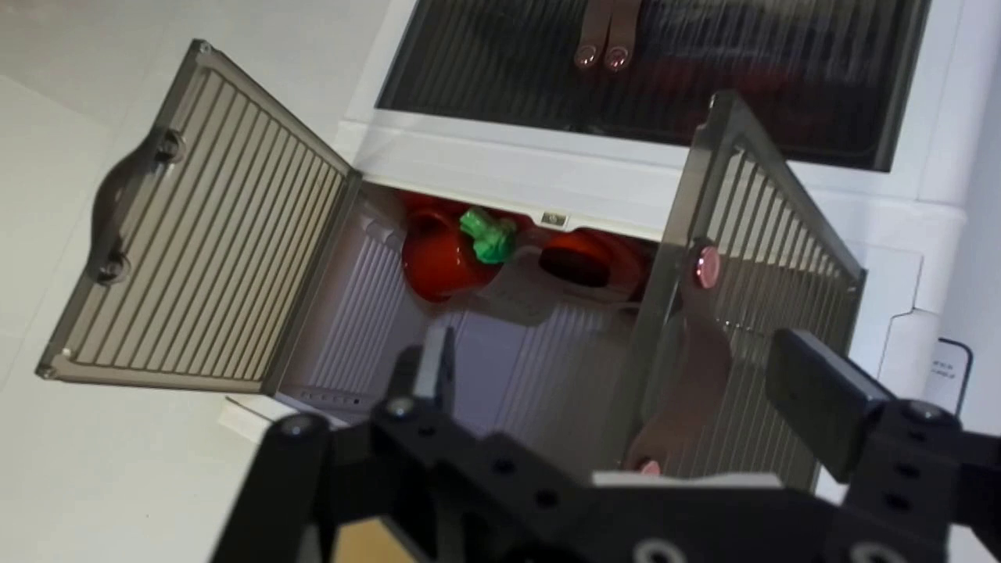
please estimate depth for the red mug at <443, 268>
62.3 centimeters
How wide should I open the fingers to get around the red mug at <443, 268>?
9.6 centimeters
